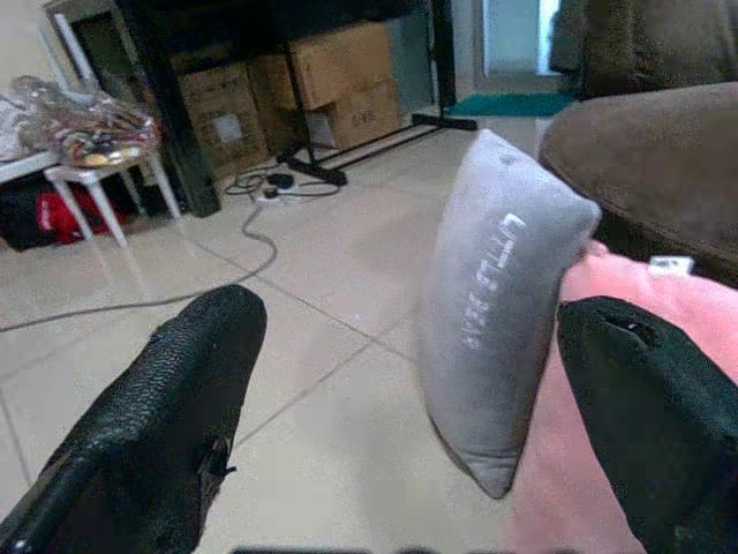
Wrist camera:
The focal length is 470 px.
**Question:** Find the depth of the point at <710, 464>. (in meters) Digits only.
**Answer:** 0.062

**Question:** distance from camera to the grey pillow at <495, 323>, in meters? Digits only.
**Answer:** 0.485

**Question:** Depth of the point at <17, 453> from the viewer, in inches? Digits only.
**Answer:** 31.5

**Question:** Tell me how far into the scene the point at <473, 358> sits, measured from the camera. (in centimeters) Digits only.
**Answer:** 51.8

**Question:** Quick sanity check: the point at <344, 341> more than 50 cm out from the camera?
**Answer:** Yes.

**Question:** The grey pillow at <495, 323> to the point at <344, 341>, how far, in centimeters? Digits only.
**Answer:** 47.0

